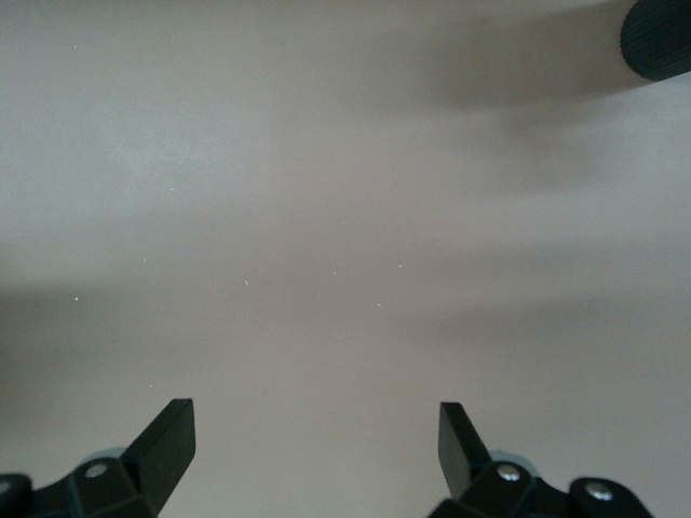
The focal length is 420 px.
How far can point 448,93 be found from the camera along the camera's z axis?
0.474m

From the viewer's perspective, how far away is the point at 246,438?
0.556 meters

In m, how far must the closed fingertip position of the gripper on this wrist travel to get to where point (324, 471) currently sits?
0.458

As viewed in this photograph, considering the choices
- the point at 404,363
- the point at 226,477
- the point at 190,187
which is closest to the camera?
the point at 190,187

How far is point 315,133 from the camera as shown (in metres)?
0.485

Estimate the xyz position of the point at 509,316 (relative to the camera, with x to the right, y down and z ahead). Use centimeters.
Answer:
(20.0, 7.0, 51.9)

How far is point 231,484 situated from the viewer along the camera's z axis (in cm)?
57.0

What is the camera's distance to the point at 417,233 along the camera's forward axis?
50.3 cm

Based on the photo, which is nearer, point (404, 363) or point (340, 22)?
point (340, 22)

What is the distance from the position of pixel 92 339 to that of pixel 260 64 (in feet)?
1.328

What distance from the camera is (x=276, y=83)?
18.77 inches

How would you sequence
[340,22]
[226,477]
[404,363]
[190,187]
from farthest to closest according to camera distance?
[226,477] → [404,363] → [190,187] → [340,22]

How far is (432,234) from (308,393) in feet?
0.846

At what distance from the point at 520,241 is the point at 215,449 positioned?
48.1 centimetres

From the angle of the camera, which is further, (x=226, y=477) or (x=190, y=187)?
(x=226, y=477)

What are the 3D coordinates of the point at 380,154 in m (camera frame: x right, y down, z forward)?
(0.038, -0.124, 0.488)

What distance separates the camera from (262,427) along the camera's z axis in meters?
0.553

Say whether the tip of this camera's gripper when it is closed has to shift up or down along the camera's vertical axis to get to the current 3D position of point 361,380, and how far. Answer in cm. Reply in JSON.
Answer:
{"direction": "down", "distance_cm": 9.4}

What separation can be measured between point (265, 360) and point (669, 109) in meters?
0.565

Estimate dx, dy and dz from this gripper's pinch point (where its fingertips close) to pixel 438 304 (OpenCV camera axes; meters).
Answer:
(0.123, -0.005, 0.354)

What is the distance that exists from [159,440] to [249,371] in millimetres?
433

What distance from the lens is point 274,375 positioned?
1.769ft

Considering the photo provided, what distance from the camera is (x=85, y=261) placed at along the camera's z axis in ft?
1.700

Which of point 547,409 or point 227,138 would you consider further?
point 547,409

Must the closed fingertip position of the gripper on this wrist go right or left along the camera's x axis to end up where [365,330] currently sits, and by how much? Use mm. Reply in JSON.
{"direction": "right", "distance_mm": 32}

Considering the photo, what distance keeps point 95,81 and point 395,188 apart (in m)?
0.371

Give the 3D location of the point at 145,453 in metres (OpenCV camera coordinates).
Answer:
(-0.056, 0.053, 0.114)
